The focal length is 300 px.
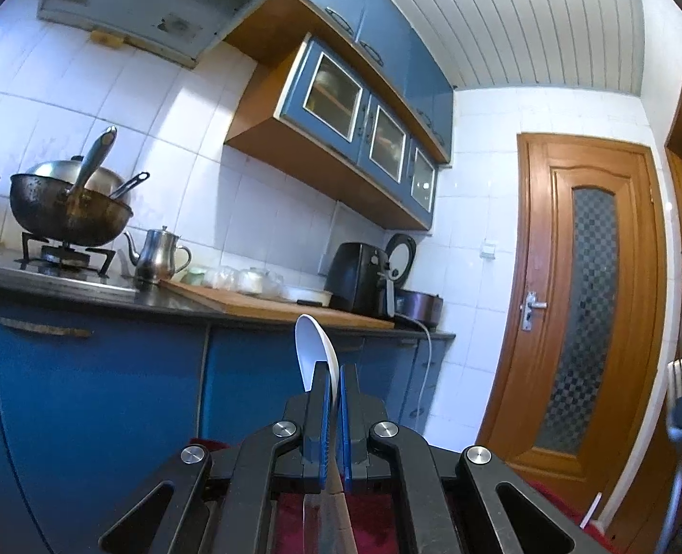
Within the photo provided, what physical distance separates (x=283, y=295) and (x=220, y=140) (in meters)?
0.602

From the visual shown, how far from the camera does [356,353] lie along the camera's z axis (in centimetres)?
79.2

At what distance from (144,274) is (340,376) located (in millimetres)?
808

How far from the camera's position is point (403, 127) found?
125.1 cm

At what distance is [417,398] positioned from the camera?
3.908 ft

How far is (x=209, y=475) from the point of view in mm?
60

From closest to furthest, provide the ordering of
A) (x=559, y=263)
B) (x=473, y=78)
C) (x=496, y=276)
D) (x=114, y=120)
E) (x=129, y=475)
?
(x=129, y=475) < (x=114, y=120) < (x=559, y=263) < (x=496, y=276) < (x=473, y=78)

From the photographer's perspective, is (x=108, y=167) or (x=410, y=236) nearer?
(x=108, y=167)

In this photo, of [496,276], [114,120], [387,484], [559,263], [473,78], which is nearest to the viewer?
[387,484]

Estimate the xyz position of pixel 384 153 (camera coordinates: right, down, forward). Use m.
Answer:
(0.182, -0.517, 1.155)

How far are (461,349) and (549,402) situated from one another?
0.533 metres

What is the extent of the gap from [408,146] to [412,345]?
915mm

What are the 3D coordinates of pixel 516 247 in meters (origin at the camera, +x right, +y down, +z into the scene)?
(0.861, -0.153, 1.274)

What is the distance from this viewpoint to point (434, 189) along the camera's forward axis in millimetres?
1578

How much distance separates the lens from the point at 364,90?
1013 mm

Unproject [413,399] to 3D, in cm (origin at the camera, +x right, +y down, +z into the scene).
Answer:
(31.4, 52.0, 116.3)

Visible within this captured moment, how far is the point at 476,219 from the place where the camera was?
142.7cm

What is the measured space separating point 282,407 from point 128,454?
13.72 inches

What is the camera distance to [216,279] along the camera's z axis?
2.552 ft

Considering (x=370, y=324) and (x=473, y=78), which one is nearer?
(x=370, y=324)

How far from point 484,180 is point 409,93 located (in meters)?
0.630

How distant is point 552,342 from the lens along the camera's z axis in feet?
3.520

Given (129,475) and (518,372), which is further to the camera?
(518,372)
